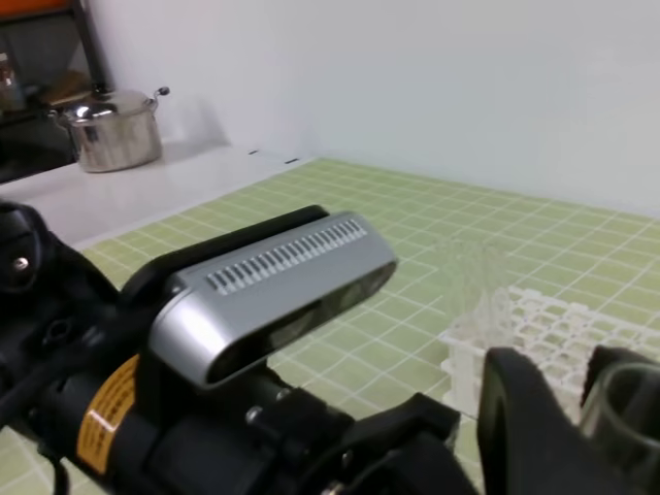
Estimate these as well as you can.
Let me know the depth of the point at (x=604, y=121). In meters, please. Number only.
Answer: 0.810
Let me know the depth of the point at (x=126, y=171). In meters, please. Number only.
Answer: 1.425
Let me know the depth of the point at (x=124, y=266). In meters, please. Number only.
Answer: 0.892
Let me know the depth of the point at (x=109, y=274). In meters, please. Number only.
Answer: 0.870
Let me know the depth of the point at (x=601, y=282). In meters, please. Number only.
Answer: 0.676
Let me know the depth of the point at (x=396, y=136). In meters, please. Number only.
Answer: 1.096
